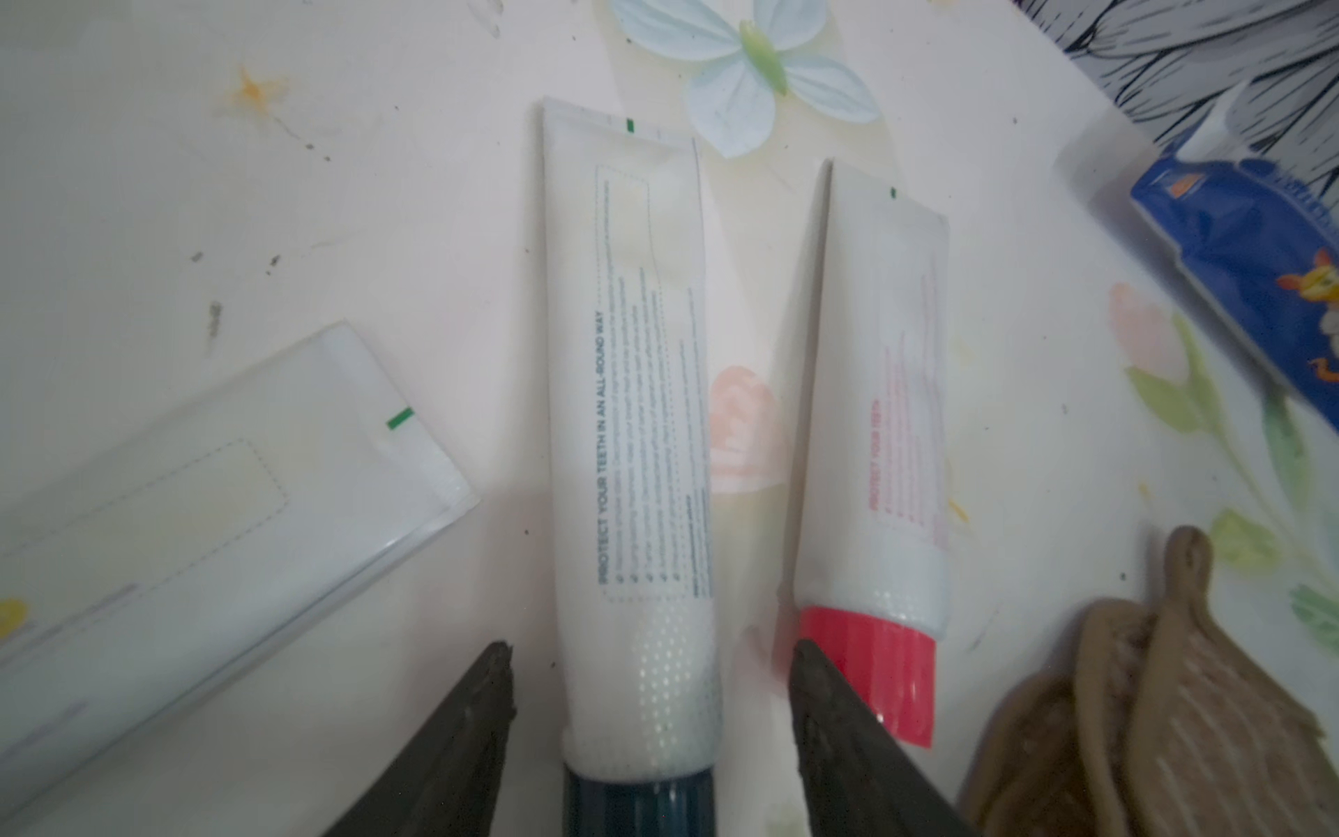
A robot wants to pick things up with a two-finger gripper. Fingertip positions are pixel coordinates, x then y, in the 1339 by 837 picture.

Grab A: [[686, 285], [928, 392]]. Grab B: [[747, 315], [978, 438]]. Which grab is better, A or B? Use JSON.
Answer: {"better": "B", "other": "blocked"}

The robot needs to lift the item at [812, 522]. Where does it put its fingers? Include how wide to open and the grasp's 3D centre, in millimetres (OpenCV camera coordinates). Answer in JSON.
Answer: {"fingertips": [[779, 379], [955, 430]], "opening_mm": 59, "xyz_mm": [61, -1, 135]}

